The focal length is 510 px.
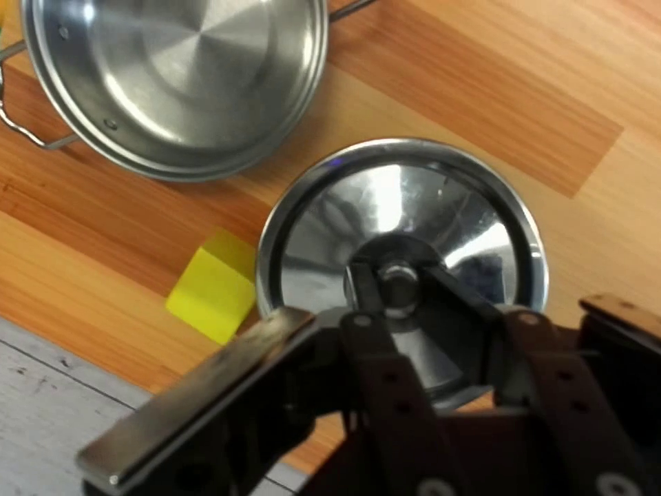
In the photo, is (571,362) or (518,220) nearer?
(571,362)

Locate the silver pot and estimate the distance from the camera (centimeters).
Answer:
(182,82), 19.7 centimeters

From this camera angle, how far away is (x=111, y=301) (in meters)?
0.233

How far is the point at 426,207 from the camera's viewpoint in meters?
0.170

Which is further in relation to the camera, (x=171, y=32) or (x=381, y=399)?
(x=171, y=32)

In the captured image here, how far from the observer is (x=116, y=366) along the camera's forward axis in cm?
24.4

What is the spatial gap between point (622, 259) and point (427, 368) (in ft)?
0.317

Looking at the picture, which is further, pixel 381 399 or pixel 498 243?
pixel 498 243

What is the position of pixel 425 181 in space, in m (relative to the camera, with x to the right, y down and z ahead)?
(0.032, -0.022, 0.168)

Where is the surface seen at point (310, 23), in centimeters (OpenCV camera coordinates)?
(-0.7, -7.8, 17.6)

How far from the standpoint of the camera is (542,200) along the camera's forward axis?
20.0 centimetres

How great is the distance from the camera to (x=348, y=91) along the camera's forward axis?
0.640 feet

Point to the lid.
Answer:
[385, 207]

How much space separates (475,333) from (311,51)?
0.111 m

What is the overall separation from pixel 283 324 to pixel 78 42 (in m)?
0.139

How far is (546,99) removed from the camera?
0.189m

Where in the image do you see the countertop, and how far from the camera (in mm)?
(643, 207), 197 mm

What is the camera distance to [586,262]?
206 mm

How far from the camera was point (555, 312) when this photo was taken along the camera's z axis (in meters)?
0.214

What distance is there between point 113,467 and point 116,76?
16.4cm
